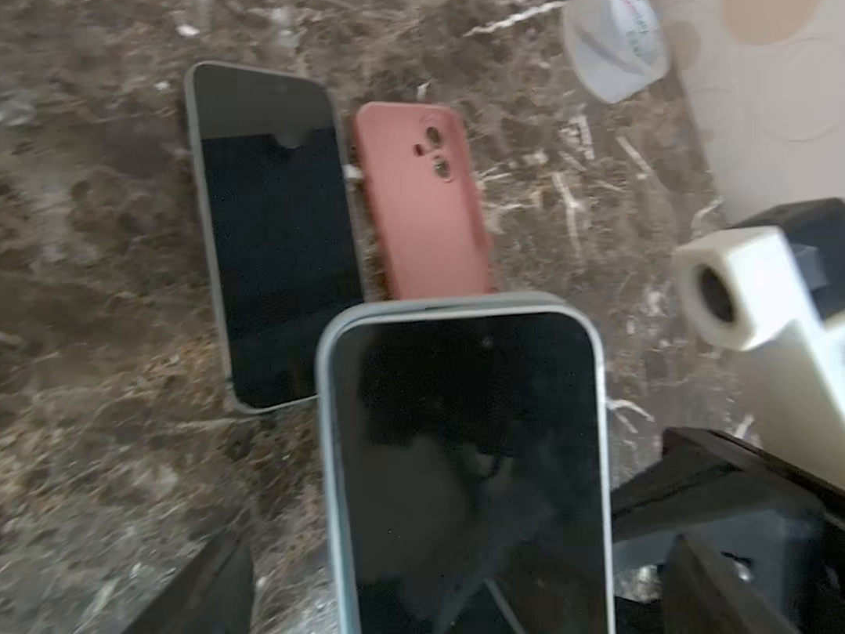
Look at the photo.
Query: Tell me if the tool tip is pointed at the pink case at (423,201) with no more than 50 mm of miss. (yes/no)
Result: yes
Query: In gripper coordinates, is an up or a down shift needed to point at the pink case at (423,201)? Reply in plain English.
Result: To aim directly at the pink case at (423,201), the end effector must shift, in its own frame, down.
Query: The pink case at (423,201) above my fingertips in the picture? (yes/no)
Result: Yes.
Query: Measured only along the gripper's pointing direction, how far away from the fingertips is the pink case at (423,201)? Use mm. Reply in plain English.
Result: The remaining forward travel before the fingers are even with the pink case at (423,201) is 229 mm.
